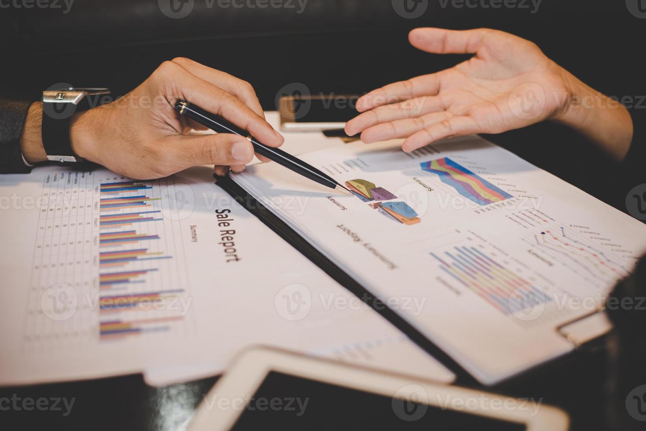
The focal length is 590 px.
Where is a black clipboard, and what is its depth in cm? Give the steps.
Location: (384, 308)
Edge pixels: (219, 184), (548, 369)
Apparent size = sqrt((548 - 219)**2 + (369 - 184)**2) = 377 px
Actual size ~ 21.9 cm
Depth = focal length * actual size / apparent size = 590 * 21.9 / 377 = 34.3 cm
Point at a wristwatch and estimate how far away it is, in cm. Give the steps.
Location: (61, 118)
Edge pixels: (51, 160), (74, 87)
Apparent size = sqrt((74 - 51)**2 + (160 - 87)**2) = 77 px
Actual size ~ 5.7 cm
Depth = focal length * actual size / apparent size = 590 * 5.7 / 77 = 43.7 cm
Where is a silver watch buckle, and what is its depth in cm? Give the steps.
Location: (65, 159)
Edge pixels: (47, 158), (85, 159)
Apparent size = sqrt((85 - 47)**2 + (159 - 158)**2) = 38 px
Actual size ~ 2.8 cm
Depth = focal length * actual size / apparent size = 590 * 2.8 / 38 = 43.5 cm
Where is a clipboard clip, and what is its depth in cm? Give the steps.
Location: (585, 327)
Edge pixels: (561, 336), (609, 320)
Apparent size = sqrt((609 - 561)**2 + (336 - 320)**2) = 51 px
Actual size ~ 2.7 cm
Depth = focal length * actual size / apparent size = 590 * 2.7 / 51 = 31.2 cm
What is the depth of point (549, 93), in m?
0.49
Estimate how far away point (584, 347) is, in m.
0.31
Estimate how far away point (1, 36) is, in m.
0.58
